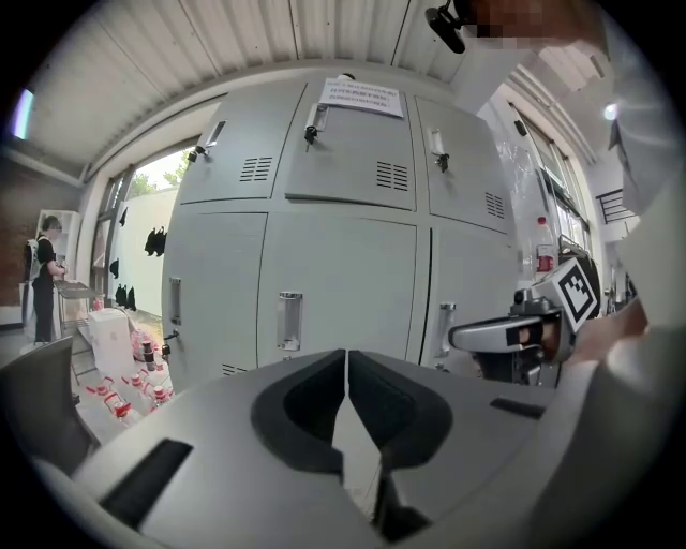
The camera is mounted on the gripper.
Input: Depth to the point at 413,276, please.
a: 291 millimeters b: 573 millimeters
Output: a
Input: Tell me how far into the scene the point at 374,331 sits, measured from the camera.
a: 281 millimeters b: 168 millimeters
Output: a
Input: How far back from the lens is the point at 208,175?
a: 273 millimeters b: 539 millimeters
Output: a
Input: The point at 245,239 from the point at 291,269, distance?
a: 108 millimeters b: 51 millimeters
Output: a
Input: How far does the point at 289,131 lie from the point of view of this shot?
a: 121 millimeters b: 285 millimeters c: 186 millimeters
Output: b
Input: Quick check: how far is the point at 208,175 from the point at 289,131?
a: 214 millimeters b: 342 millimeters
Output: a
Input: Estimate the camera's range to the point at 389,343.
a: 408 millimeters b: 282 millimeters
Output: b
